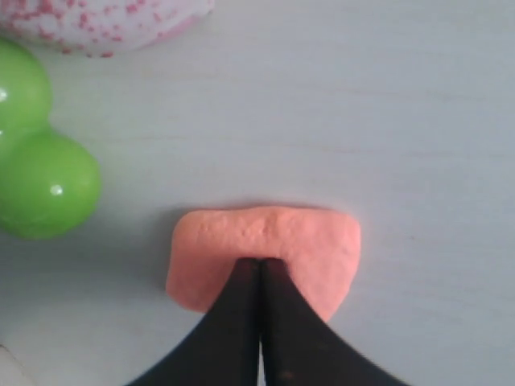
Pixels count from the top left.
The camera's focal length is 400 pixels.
fingertip-to-green bone toy seen at x=42, y=173 lateral offset (m)	left: 0.057
gripper-frame vertical shift to the green bone toy seen at x=42, y=173 (m)	up: 0.038
